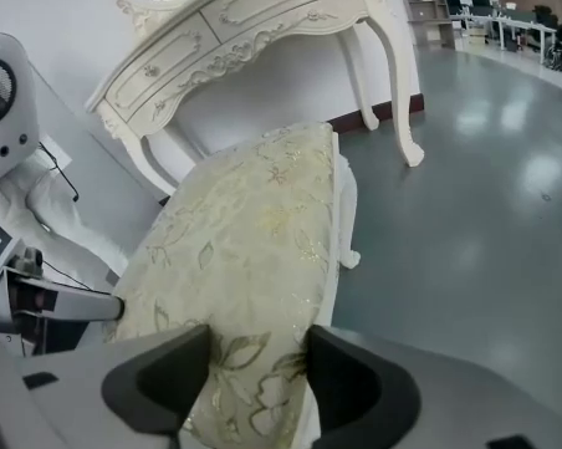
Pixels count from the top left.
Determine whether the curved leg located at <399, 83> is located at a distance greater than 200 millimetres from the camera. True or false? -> true
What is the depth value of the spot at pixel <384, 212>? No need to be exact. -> around 601 millimetres
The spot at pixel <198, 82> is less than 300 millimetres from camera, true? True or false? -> false
